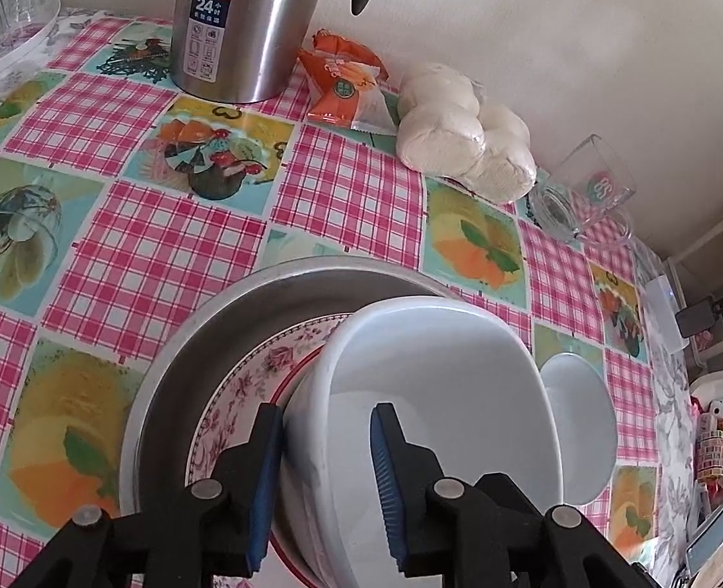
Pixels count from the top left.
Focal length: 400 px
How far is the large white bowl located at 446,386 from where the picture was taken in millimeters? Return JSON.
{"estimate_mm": 161}
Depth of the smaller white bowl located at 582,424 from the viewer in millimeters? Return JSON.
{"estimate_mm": 276}
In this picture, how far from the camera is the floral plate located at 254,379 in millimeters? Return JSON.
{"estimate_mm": 177}
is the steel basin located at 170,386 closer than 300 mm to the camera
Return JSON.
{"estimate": true}
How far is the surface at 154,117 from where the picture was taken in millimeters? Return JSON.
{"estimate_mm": 282}
